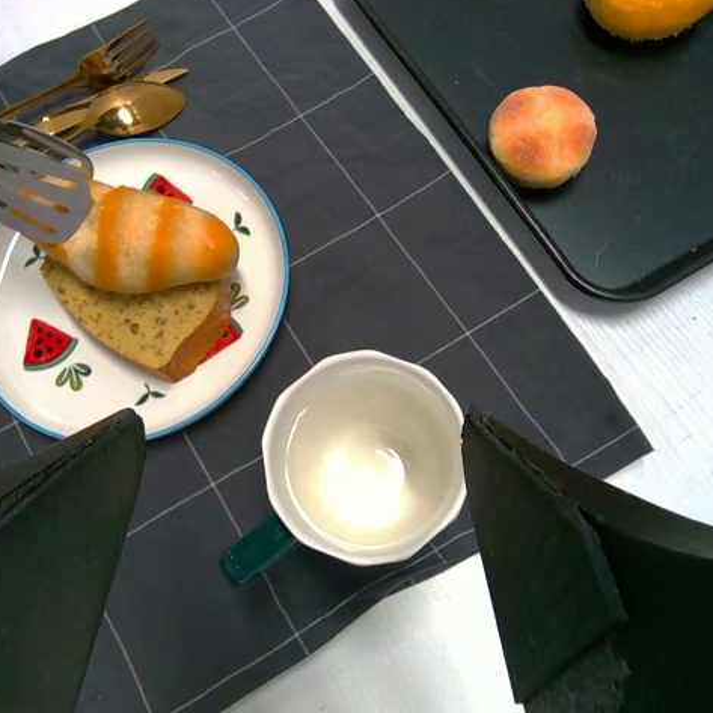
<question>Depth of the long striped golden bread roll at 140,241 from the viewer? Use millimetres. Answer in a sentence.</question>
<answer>The long striped golden bread roll at 140,241 has a depth from the camera of 324 mm.</answer>
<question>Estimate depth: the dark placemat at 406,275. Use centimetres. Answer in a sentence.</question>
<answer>In this image, the depth of the dark placemat at 406,275 is roughly 37.0 cm.</answer>
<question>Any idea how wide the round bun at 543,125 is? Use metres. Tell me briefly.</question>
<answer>The round bun at 543,125 is roughly 0.061 m across.</answer>
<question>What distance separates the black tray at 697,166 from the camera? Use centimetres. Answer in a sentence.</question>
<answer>The range from the camera to the black tray at 697,166 is 37.4 cm.</answer>
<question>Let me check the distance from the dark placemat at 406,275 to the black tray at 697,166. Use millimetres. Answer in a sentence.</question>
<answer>The black tray at 697,166 lies at a distance from the dark placemat at 406,275 of about 201 mm.</answer>
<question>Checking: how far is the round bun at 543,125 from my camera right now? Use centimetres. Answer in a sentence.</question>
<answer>From the lens, the round bun at 543,125 is about 35.3 cm away.</answer>
